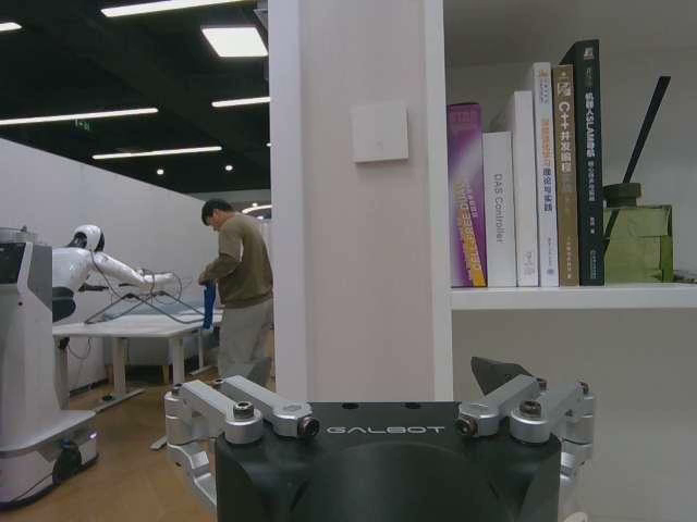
What's the z-distance of the spot at pixel 50,336 from the camera in cm?
Answer:
Close to 208.6 centimeters.
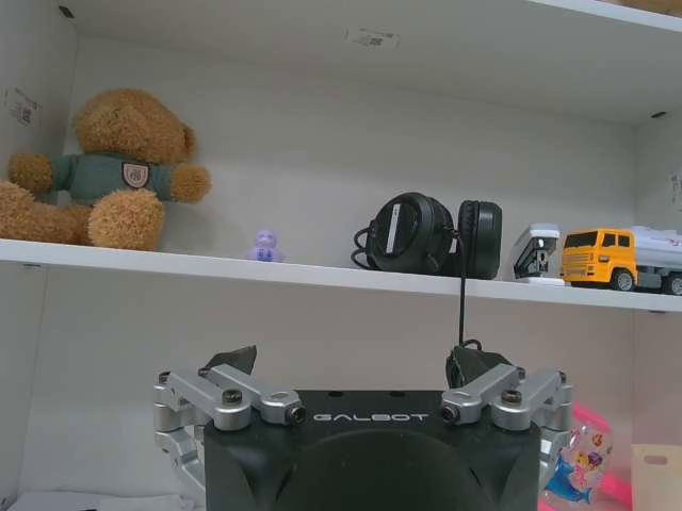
What's the z-distance of the spot at pixel 182,331 from the camera in cm?
Answer:
Close to 55.6 centimeters.
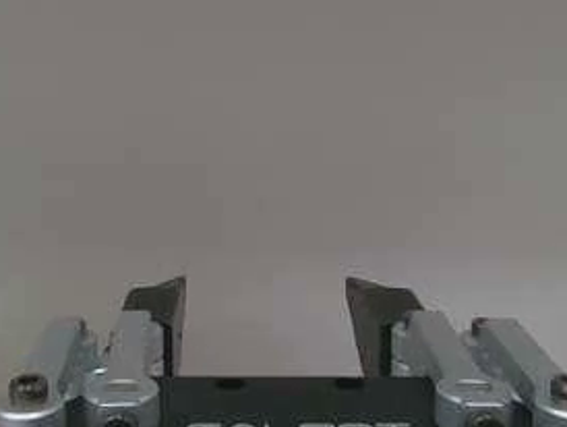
What's the z-distance of the spot at pixel 30,94 from the camera in cm?
Answer:
Close to 34.3 centimeters.
